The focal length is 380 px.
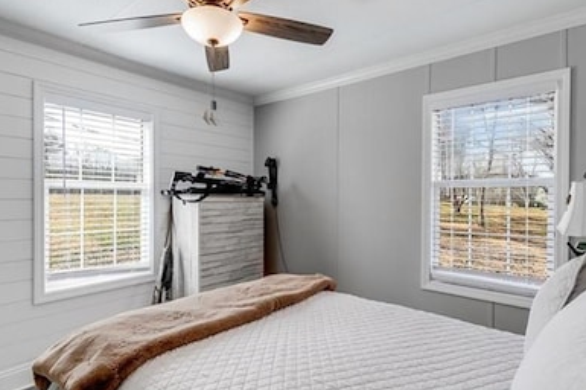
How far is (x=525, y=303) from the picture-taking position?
2511 mm

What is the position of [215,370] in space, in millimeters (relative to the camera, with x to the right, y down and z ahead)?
(-252, 565, 1215)

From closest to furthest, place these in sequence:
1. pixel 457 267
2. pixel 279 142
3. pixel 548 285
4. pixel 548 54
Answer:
1. pixel 548 285
2. pixel 548 54
3. pixel 457 267
4. pixel 279 142

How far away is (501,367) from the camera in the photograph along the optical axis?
1268mm

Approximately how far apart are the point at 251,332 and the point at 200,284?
1727mm

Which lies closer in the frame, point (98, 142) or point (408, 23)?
point (408, 23)

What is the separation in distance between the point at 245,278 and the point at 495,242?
216cm

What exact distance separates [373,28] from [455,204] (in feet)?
4.71

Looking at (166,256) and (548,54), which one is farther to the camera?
(166,256)

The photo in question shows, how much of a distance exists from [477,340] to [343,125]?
92.2 inches

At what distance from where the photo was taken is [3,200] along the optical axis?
8.16ft

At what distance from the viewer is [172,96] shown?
11.4 feet

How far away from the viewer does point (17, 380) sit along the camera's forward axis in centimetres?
253

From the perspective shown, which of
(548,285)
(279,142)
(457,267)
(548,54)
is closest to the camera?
(548,285)

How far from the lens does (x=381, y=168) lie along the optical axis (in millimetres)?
3243

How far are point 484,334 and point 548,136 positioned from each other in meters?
1.60

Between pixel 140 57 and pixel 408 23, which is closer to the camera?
pixel 408 23

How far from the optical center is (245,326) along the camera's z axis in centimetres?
164

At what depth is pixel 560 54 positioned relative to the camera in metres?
2.40

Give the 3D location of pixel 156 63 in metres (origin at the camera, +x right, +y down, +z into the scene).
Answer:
(-1.16, -1.11, 3.17)

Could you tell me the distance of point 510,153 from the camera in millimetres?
2663

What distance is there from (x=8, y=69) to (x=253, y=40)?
5.44 ft

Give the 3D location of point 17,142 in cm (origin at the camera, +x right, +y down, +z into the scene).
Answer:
(-188, -36, 256)
